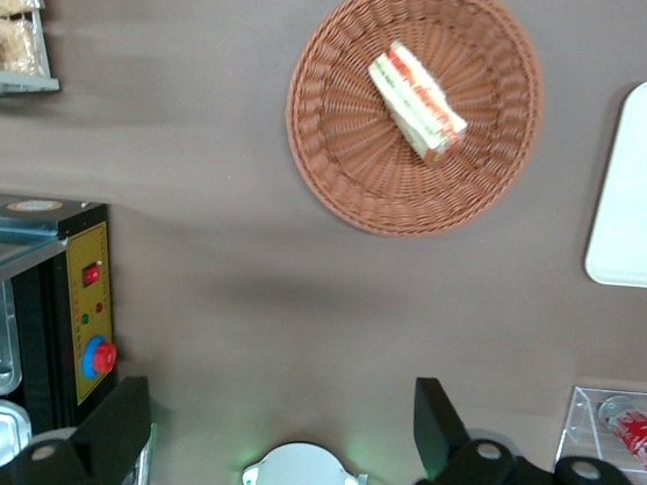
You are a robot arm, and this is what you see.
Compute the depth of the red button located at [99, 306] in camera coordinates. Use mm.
614 millimeters
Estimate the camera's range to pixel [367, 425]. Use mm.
704 millimeters
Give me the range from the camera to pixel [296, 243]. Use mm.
628 millimeters
